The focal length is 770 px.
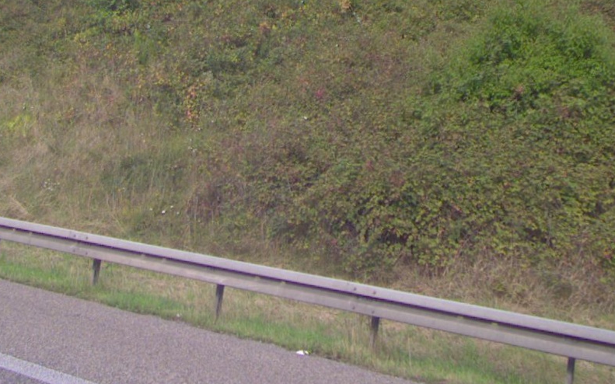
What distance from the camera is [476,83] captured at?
46.8 ft

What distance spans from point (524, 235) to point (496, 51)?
384cm

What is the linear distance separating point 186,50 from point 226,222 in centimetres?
815

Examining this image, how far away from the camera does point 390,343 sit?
10253 millimetres

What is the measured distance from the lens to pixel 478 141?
514 inches

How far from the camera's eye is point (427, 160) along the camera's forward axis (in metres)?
12.3

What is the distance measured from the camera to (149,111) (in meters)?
19.1

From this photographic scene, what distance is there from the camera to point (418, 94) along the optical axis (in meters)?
15.2

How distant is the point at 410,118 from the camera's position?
14.5 metres

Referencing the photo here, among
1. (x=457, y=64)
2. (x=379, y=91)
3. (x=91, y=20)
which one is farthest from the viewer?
(x=91, y=20)

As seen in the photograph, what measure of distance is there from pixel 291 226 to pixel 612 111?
18.3 ft

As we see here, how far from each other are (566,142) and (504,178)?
1358 millimetres

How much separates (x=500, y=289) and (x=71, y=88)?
13995 mm

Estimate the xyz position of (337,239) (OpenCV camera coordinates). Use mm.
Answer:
(459, 746, 12568)

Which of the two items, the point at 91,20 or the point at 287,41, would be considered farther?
the point at 91,20

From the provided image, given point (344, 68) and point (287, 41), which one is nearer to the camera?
point (344, 68)

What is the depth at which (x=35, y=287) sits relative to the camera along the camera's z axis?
9.66 metres

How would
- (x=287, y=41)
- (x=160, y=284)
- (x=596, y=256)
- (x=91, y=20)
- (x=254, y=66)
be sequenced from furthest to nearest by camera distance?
(x=91, y=20) → (x=287, y=41) → (x=254, y=66) → (x=160, y=284) → (x=596, y=256)

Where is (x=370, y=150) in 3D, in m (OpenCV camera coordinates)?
(1.05, -0.70, 13.53)

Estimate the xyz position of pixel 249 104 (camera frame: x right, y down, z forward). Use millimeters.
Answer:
(-1408, -2012, 18303)

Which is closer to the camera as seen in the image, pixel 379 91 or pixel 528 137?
pixel 528 137

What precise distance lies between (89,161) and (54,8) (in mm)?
12329

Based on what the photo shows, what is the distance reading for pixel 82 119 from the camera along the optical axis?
64.4 ft
